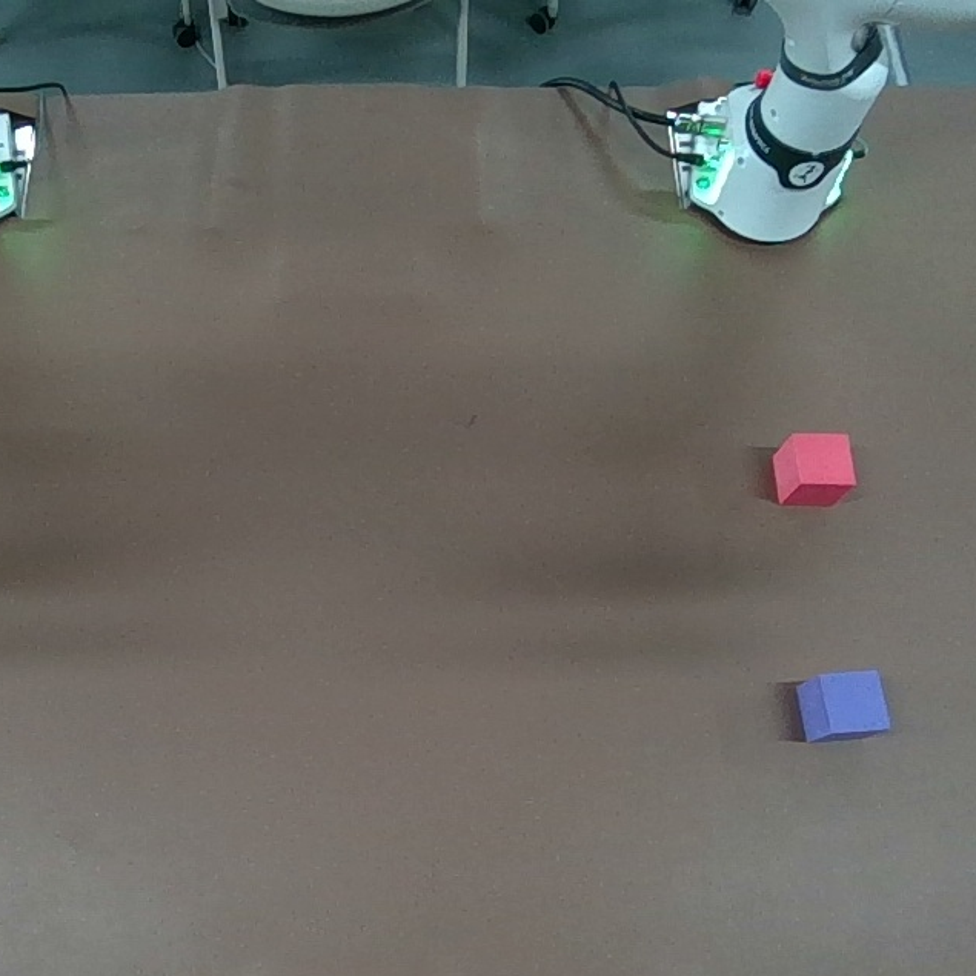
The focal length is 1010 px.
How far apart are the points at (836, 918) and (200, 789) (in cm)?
64.5
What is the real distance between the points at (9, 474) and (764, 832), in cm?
91.3
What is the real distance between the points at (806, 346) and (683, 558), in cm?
31.9
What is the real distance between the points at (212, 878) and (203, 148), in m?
0.921
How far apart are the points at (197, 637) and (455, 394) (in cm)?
41.8
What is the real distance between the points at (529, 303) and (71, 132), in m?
0.656
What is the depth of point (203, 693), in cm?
108.5
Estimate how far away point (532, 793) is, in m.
1.041
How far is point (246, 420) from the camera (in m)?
1.198
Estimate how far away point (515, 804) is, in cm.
103.7
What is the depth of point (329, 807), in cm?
104.2
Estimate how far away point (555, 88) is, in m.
1.370
